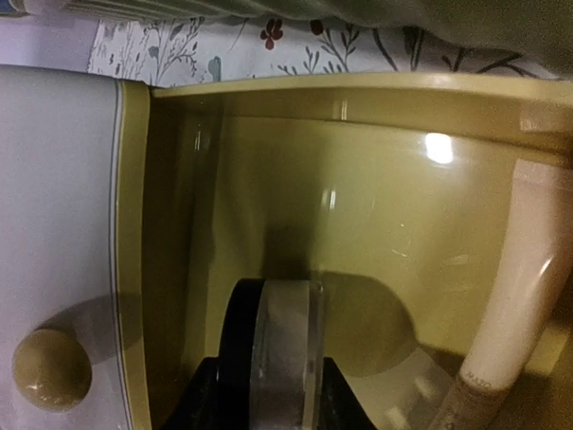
[request] What's the z-distance of the cream tube near column 536, row 263 from the camera?
[reply] Approximately 0.076 metres.
[request] left or right of the jaws: the cream tube near column 536, row 263
[reply] Right.
